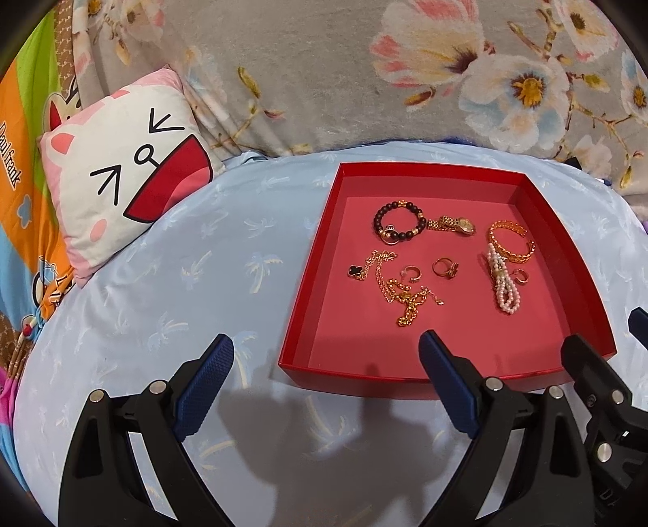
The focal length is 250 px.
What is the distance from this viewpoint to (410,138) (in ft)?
1.282

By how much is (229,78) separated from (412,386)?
509 millimetres

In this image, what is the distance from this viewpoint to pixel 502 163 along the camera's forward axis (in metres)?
0.290

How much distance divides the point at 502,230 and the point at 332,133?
33.0 centimetres

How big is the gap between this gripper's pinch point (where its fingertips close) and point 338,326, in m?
0.063

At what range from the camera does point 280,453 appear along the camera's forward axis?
0.408 feet

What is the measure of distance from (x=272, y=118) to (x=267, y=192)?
17.5 centimetres

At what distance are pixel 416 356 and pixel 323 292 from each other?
3.62 inches

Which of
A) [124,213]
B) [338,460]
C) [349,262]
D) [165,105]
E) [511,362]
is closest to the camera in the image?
[338,460]

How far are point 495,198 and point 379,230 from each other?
0.172 m

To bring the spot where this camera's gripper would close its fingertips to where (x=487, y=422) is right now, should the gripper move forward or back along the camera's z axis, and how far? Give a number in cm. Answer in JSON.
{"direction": "back", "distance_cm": 8.3}

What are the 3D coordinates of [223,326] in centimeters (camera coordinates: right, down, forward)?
(-8.9, 5.6, 20.4)

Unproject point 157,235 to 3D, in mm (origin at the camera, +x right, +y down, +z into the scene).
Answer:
(-272, -45, 339)

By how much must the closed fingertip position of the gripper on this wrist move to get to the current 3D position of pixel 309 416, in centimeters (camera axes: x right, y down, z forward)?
(-1.0, 6.6, 1.2)

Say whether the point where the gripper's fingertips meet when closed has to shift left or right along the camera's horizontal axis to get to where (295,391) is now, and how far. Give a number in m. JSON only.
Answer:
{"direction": "left", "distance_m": 0.020}

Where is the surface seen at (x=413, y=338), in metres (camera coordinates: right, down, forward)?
(0.067, 0.056, 0.172)

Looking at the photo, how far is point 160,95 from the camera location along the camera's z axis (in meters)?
0.320

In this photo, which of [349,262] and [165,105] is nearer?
[349,262]

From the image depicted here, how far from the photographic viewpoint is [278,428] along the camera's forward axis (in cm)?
13.8

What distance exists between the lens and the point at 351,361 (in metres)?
0.169

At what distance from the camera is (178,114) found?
350 mm

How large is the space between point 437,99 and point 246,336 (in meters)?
0.426

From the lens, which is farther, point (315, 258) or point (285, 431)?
point (315, 258)

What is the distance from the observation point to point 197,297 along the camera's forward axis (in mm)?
234

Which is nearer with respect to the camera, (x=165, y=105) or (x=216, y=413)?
(x=216, y=413)

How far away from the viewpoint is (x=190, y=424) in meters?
0.059

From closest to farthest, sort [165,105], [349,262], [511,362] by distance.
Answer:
[511,362]
[349,262]
[165,105]
